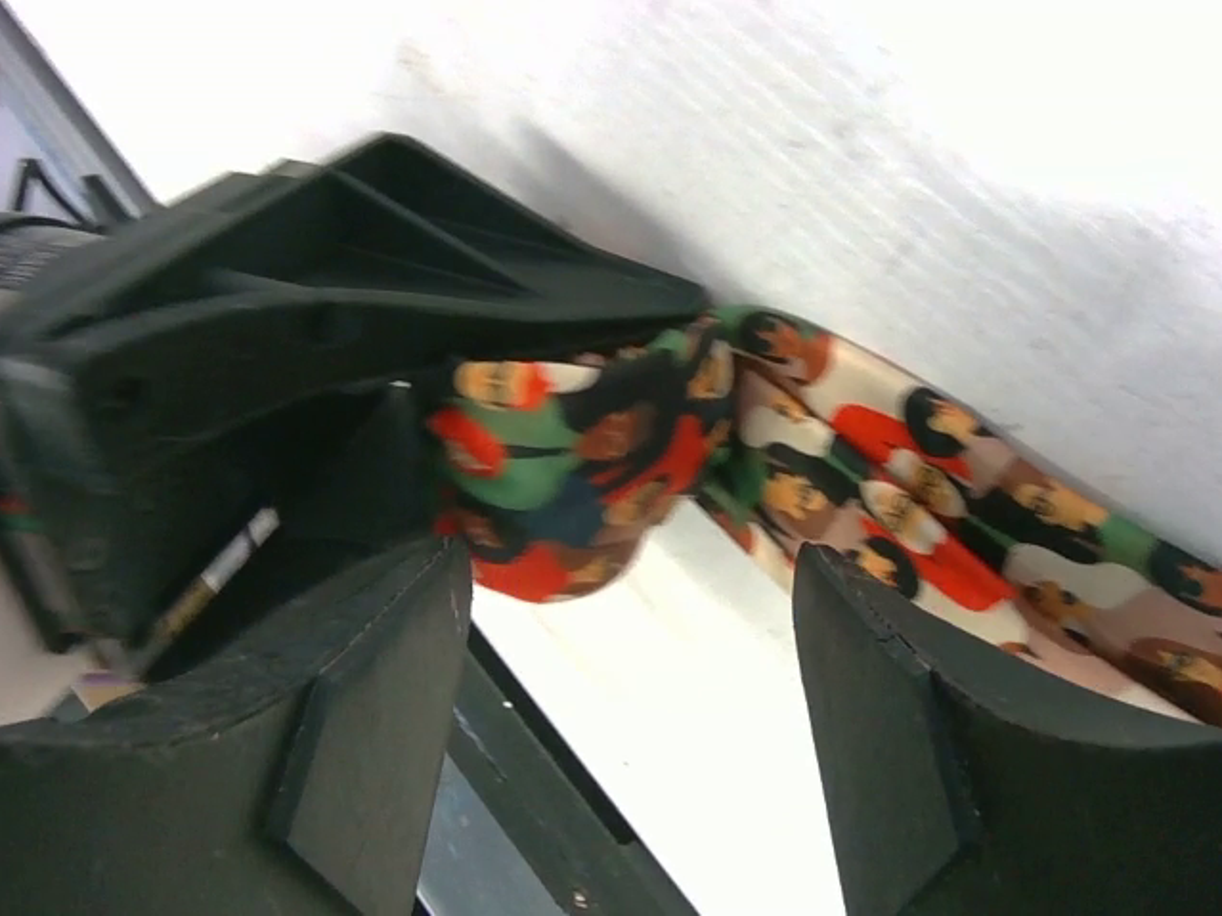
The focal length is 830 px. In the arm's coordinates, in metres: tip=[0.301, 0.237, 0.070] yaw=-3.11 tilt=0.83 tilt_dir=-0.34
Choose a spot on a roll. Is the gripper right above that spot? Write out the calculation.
Roll: pixel (578, 467)
Spot straight below the gripper: (783, 458)
Gap right in the picture ≈ -0.014 m
Gap up in the picture ≈ 0.012 m
Picture right, in the arm's axes = (cos(yaw), sin(yaw)) = (cos(-3.11), sin(-3.11)) = (-1.000, -0.032)
Picture up, in the arm's axes = (-sin(yaw), cos(yaw)) = (0.032, -1.000)
Move = gap right × picture right + gap up × picture up = -0.014 × (-1.000, -0.032) + 0.012 × (0.032, -1.000) = (0.014, -0.012) m
New position = tip + move = (0.301, 0.237) + (0.014, -0.012) = (0.315, 0.225) m
Distance to move = √(0.014² + (-0.012)²) = 0.018 m
Lined up (within 0.02 m)? 0.018 < 0.02, so yes
